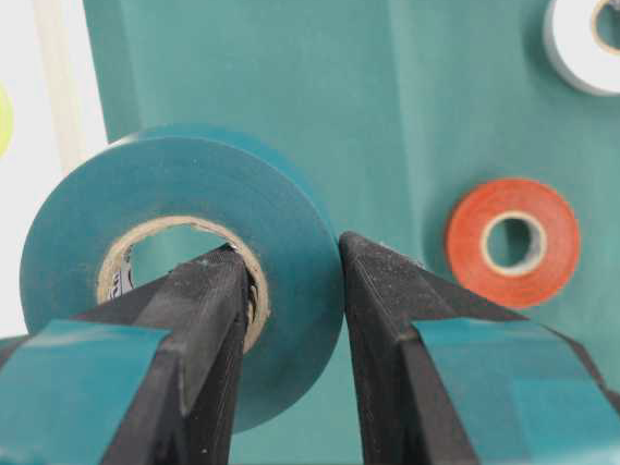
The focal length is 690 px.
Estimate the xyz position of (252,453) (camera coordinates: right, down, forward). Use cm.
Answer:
(-3.6, 13.7, 43.2)

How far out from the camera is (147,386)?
0.258ft

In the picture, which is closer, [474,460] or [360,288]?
[474,460]

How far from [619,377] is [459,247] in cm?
13.2

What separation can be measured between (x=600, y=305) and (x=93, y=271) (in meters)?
0.359

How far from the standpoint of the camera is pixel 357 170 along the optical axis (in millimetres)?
421

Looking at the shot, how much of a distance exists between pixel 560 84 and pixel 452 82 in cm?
6.4

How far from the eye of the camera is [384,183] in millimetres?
421

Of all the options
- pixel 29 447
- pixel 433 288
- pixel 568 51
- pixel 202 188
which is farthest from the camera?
pixel 568 51

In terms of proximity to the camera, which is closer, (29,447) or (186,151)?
(29,447)

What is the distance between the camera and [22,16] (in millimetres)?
414

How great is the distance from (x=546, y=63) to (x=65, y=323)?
15.14 inches

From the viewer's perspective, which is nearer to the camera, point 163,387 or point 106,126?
point 163,387

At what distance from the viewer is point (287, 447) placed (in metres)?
0.433

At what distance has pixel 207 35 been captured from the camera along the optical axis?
41.6 cm

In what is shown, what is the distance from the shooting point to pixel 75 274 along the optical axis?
14.8cm

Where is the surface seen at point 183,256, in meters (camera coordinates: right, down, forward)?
(-0.077, 0.014, 0.425)

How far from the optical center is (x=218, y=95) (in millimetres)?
418

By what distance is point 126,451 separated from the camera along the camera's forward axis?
68 millimetres

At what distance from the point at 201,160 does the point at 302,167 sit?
28.2 cm

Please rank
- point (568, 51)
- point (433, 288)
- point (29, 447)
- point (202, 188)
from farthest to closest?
1. point (568, 51)
2. point (202, 188)
3. point (433, 288)
4. point (29, 447)

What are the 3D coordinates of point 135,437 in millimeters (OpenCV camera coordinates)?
(-18, 21, 70)

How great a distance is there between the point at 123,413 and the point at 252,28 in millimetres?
371
